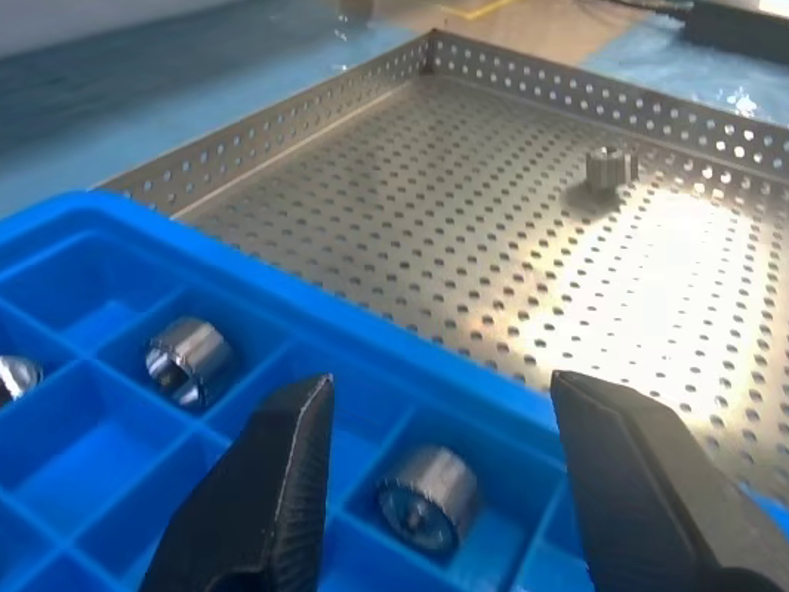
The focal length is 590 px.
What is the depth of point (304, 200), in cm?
38.6
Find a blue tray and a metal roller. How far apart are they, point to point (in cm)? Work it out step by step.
Blue tray: at (61, 490), depth ≈ 20.5 cm
Metal roller: at (430, 499), depth ≈ 19.2 cm
Difference in the image plane ≈ 12.8 cm
Depth difference = 20.5 - 19.2 = 1.3 cm
Straight-line distance = √(difference in the image plane² + depth difference²) = √(12.8² + 1.3²) = 12.9 cm
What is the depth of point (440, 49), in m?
0.554
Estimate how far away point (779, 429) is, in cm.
27.3
